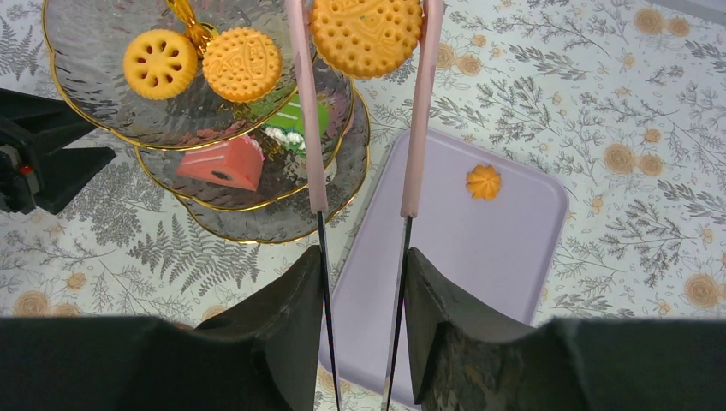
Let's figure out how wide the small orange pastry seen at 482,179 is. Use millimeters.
~39 mm.
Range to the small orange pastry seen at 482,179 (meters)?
~0.441 m.
